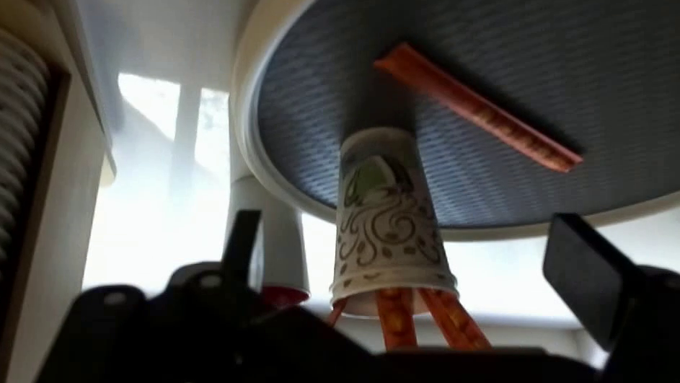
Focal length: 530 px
I need to know which of point (280, 221) and point (484, 304) is farther from the camera.
(1) point (484, 304)
(2) point (280, 221)
Answer: (1) point (484, 304)
Could you estimate how far point (247, 94) is from the camera?
(1) 0.327 m
(2) 0.082 m
(3) 0.652 m
(4) 0.163 m
Answer: (1) 0.327 m
does point (593, 306) exceed 0.09 m in distance from the camera
(1) Yes
(2) No
Answer: (1) Yes
how much farther is point (240, 189) compared to point (652, 14)
(1) 0.570 m
(2) 0.316 m
(3) 0.175 m
Answer: (3) 0.175 m
From where this photo was taken, how far away is point (27, 84)?
(1) 0.132 m
(2) 0.274 m
Answer: (2) 0.274 m
